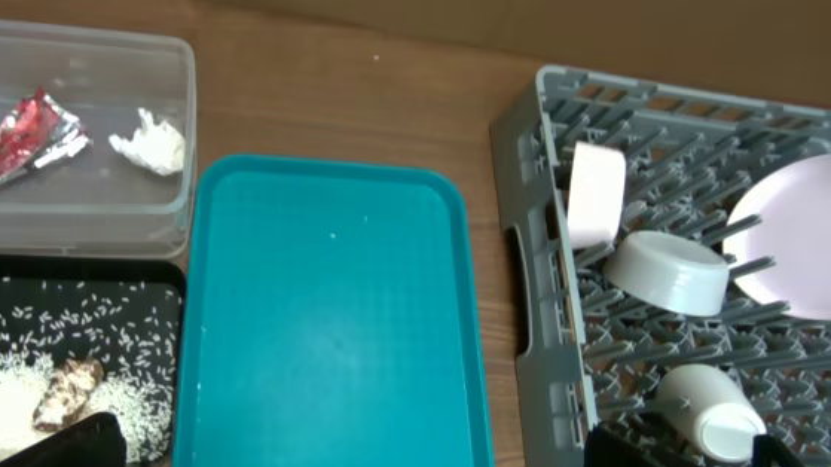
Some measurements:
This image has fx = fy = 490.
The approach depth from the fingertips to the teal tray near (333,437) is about 27.7 centimetres.
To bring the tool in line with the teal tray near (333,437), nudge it left.
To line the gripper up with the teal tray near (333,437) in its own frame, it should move 2.2 centimetres left and 28.0 centimetres down.
